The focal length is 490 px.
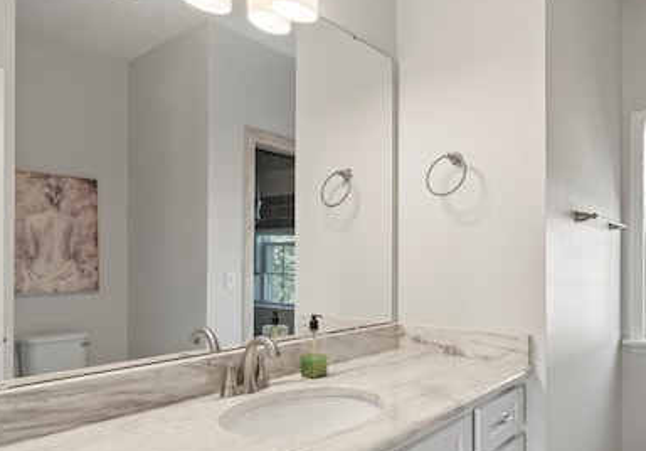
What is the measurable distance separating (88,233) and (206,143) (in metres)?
0.41

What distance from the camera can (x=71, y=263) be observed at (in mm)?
1159

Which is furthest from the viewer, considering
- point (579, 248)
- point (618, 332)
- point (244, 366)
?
point (618, 332)

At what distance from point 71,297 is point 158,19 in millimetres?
722

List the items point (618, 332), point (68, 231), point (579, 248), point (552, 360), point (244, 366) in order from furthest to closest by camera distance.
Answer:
point (618, 332) → point (579, 248) → point (552, 360) → point (244, 366) → point (68, 231)

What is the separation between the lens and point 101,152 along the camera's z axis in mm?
1197

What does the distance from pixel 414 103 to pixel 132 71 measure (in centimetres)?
116

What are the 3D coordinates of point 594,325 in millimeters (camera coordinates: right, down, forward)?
(1247, 459, 2075)

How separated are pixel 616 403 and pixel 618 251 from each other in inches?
32.4

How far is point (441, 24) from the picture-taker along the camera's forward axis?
200 cm

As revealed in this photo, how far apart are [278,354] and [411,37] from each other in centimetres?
144

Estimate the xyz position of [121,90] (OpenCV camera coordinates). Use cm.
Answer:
(-46, -31, 123)

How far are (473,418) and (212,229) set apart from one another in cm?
91

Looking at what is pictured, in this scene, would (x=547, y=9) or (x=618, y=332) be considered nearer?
(x=547, y=9)

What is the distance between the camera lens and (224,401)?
4.14 feet

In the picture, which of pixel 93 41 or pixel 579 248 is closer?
pixel 93 41

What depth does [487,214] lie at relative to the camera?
177cm

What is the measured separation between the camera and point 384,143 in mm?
2053

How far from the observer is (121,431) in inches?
41.4

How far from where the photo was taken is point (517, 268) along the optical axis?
1671mm

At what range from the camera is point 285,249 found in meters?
1.64

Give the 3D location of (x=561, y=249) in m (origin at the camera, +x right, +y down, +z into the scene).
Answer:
(0.89, 0.09, 1.73)

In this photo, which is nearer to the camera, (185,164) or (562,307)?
(185,164)
